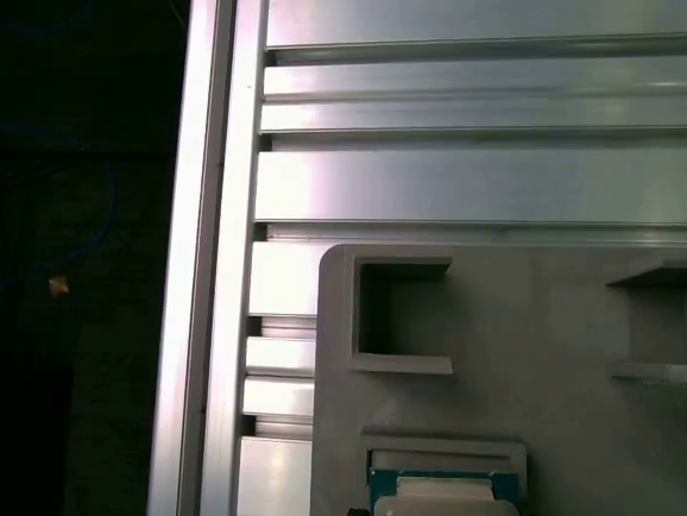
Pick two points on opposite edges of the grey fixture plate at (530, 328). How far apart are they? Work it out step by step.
Actual size: about 12.9 cm
Edges: (315, 400), (678, 405)
Apparent size = sqrt((678 - 315)^2 + (405 - 400)^2) = 363 px
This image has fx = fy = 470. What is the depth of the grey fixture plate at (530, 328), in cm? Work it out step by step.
Depth = focal length * actual size / apparent size = 470 * 12.9 / 363 = 16.7 cm
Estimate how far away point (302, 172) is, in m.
0.228
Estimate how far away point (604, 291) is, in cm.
17.3
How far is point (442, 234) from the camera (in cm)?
21.8
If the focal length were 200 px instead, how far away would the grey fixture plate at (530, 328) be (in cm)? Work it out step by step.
Depth = focal length * actual size / apparent size = 200 * 12.9 / 363 = 7.1 cm
